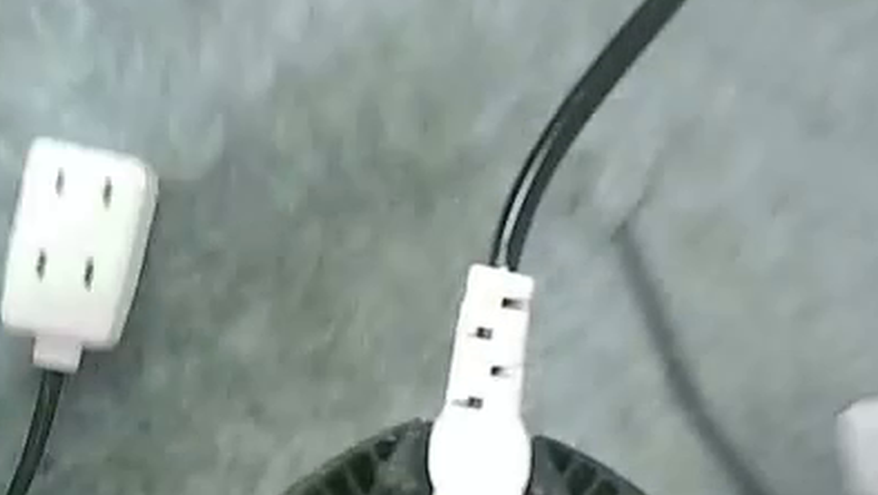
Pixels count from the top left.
End to end, the small white plug @ <83, 219> spans about 0.060 m.
